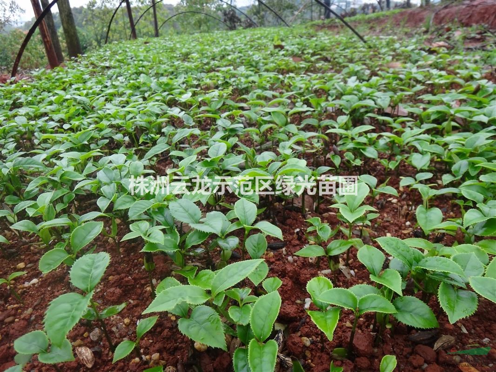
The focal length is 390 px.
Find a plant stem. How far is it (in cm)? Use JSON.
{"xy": [103, 326], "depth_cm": 32.2}
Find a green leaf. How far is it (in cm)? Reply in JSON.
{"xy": [177, 298], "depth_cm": 28.2}
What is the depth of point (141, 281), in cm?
39.7
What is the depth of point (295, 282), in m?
0.392
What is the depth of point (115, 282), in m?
0.396
